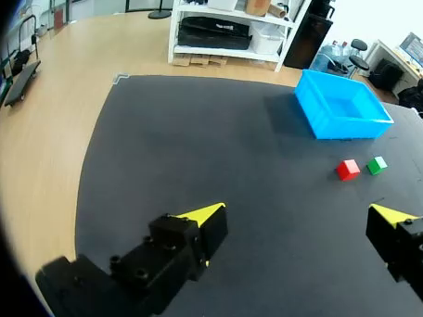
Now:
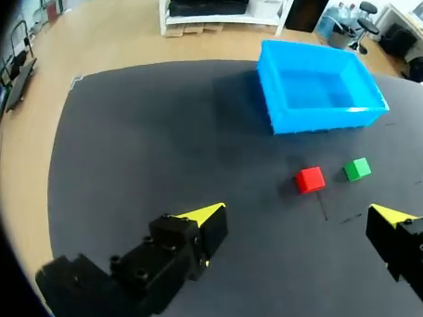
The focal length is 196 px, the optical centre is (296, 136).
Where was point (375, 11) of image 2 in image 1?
[365, 48]
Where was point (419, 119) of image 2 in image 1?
[414, 135]
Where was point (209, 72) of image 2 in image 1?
[257, 91]
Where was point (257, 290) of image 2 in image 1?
[324, 256]
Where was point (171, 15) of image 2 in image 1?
[179, 44]
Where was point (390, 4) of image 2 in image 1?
[378, 40]
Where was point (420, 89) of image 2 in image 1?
[412, 113]
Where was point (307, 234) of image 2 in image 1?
[352, 209]
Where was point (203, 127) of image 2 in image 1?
[263, 130]
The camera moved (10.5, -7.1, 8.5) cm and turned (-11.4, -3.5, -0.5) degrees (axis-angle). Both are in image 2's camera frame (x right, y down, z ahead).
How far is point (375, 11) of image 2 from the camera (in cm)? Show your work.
In image 1: (365, 48)
Lens distortion: too large to triangulate
Depth: about 188.1 cm
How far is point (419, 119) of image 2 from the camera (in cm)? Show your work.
In image 1: (414, 135)
Lens distortion: too large to triangulate
Depth: about 53.4 cm
